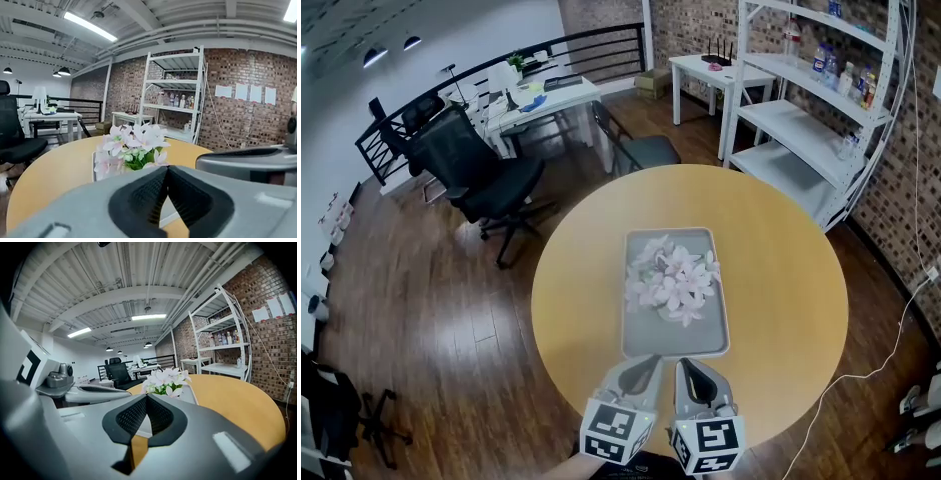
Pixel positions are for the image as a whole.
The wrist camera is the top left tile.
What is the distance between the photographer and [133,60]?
282.3 cm

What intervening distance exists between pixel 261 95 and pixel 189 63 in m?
1.427

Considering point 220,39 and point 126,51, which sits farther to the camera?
point 126,51

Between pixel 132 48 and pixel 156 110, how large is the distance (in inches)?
80.84

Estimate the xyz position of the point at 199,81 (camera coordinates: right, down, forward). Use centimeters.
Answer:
(66.8, -50.6, 120.1)

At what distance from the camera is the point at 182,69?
1.921 metres

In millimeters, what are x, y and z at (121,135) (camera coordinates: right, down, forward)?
(-70, 41, 261)

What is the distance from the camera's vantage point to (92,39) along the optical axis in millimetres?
2465

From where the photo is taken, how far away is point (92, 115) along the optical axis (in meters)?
3.774

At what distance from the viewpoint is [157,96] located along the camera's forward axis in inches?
94.01

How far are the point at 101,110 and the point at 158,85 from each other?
8.110 ft

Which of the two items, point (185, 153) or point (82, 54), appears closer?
point (185, 153)

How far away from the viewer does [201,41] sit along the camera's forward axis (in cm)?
166.8

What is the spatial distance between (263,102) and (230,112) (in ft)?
2.196

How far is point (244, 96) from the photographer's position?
128.9 centimetres

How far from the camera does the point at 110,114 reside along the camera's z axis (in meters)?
3.467

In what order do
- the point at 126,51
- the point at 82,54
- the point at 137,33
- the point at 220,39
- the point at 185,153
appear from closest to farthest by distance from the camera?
the point at 185,153
the point at 220,39
the point at 137,33
the point at 126,51
the point at 82,54
